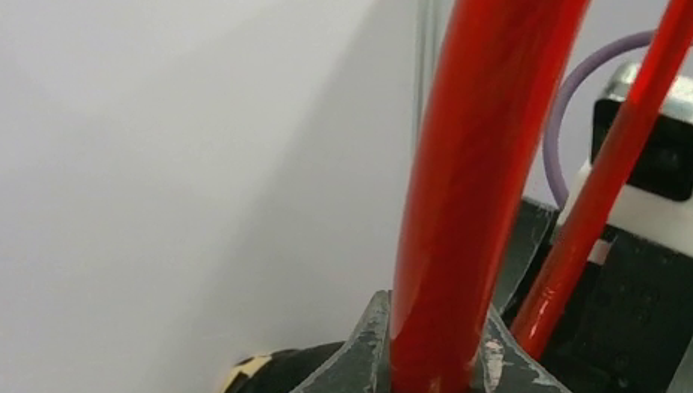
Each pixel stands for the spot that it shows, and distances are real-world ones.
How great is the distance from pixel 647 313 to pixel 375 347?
14.7 cm

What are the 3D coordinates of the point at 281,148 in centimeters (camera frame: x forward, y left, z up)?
(93.0, 8.7, 6.6)

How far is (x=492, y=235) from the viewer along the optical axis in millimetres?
88

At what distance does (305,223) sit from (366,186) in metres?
0.140

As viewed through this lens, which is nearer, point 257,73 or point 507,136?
point 507,136

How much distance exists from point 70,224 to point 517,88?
2.393 ft

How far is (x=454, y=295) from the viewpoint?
9.2 cm

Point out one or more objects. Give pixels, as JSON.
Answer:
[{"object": "red cable", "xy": [472, 193]}]

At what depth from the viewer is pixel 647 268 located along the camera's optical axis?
0.708 ft

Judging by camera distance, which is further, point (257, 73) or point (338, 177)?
point (338, 177)

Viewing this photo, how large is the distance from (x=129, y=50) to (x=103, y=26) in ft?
0.115

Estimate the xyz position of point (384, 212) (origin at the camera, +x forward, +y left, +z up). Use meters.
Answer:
(1.085, -0.067, -0.028)

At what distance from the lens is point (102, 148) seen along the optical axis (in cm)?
75.4

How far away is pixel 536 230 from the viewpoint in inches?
8.95

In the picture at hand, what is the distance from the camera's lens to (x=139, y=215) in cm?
78.9

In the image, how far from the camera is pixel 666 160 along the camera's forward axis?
220 millimetres

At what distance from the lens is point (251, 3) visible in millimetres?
880

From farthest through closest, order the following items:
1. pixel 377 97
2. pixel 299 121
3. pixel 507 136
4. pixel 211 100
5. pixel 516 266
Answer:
pixel 377 97 → pixel 299 121 → pixel 211 100 → pixel 516 266 → pixel 507 136
